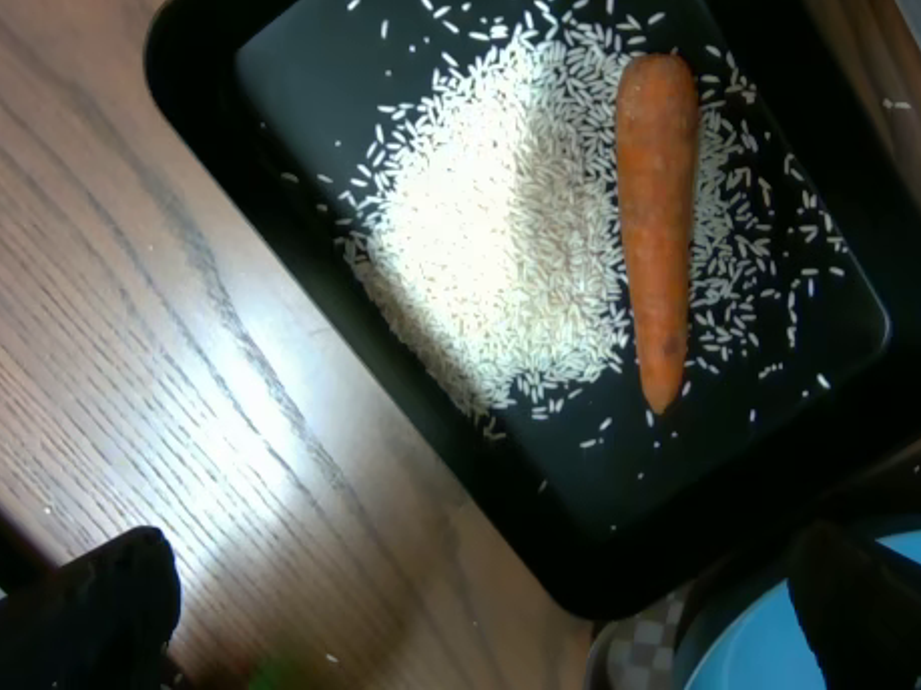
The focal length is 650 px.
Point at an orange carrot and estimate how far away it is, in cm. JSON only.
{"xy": [659, 91], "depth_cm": 21.6}
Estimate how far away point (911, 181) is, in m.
0.255
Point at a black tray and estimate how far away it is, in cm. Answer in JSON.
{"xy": [269, 61], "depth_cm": 23.8}
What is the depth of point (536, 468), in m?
0.277
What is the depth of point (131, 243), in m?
0.255
